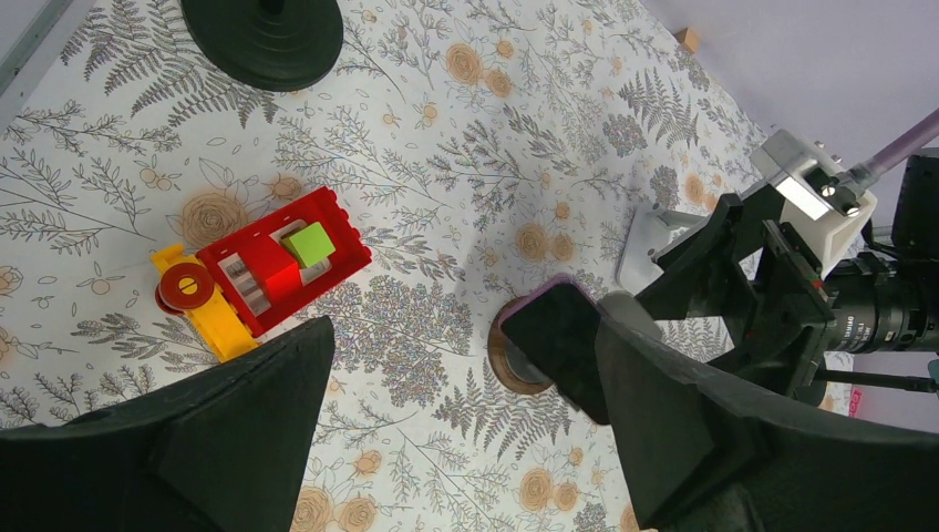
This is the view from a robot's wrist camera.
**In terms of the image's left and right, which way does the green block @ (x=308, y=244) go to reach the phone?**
right

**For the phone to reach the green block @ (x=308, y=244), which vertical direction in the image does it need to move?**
up

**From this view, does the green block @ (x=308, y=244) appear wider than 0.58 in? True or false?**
True

